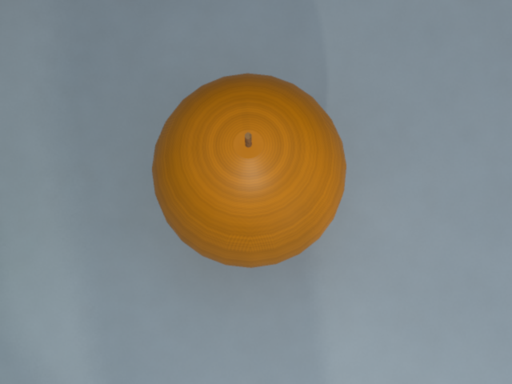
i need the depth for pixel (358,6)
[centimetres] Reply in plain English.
49.5 centimetres from the camera.
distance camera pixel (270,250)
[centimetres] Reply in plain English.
41.7 centimetres.
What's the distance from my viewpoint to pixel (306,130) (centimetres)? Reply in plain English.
That's 41.1 centimetres.
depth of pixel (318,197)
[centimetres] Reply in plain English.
Around 41.3 centimetres.
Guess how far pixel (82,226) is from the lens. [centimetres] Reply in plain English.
Somewhere near 46.9 centimetres.
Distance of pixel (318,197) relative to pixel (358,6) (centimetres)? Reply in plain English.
About 12.1 centimetres, straight-line.
